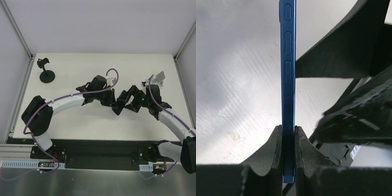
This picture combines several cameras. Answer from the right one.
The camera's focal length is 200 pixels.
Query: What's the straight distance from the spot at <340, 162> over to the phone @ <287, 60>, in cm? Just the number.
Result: 36.3
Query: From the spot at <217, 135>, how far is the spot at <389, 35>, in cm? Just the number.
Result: 20.6
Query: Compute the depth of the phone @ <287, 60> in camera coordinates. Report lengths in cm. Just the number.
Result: 10.3
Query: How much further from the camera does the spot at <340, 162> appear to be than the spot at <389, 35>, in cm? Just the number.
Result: 24.8
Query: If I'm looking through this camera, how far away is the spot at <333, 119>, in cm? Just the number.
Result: 9.2
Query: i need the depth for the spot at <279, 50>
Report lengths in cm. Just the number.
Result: 26.7
